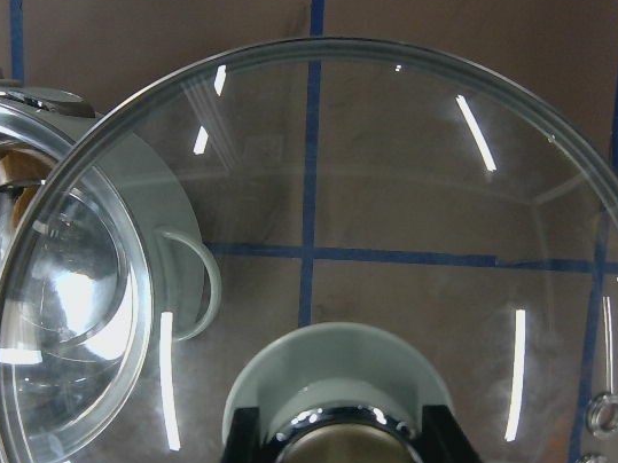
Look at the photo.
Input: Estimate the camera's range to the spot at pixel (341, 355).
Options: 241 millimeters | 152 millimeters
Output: 152 millimeters
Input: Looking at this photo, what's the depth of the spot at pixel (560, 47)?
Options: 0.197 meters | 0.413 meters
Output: 0.413 meters
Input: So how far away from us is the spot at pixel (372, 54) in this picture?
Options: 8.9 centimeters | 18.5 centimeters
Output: 18.5 centimeters
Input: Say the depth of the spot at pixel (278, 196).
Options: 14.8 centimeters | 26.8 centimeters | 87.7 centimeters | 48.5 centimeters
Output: 48.5 centimeters
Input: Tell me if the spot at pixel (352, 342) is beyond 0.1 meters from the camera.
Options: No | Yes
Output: Yes
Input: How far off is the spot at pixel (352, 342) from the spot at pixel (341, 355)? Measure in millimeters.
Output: 6 millimeters
